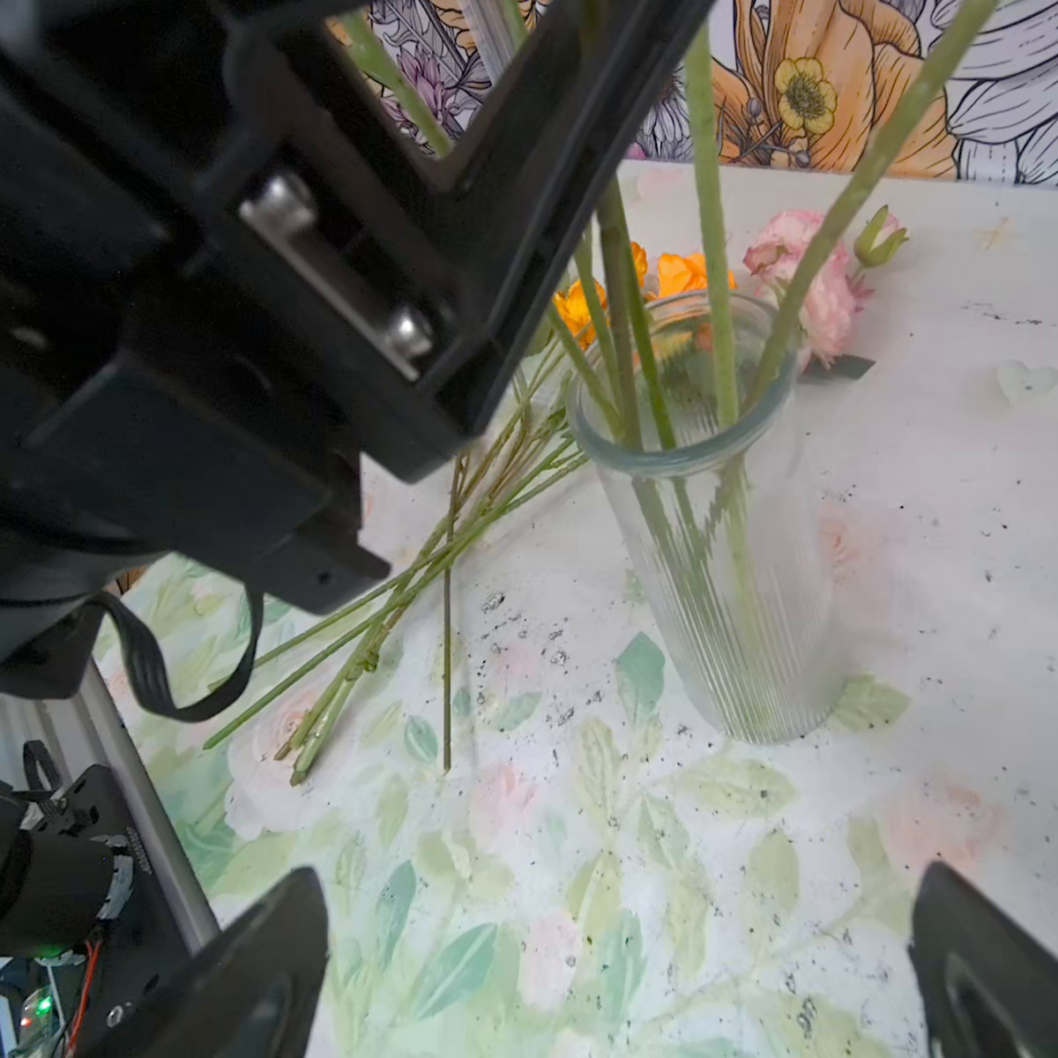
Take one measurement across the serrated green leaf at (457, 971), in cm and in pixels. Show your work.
True size ~ 5.2 cm
Edges: (412, 1009), (495, 941)
Apparent size = sqrt((495 - 412)**2 + (1009 - 941)**2) = 107 px
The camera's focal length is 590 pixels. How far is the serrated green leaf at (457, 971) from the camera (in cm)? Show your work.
Distance = focal length * true size / apparent size = 590 * 5.2 / 107 = 28.7 cm
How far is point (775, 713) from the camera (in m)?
0.28
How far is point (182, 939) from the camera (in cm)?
35.7
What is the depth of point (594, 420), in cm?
17.7
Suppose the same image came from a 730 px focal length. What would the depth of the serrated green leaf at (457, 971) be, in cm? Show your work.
Distance = focal length * true size / apparent size = 730 * 5.2 / 107 = 35.5 cm
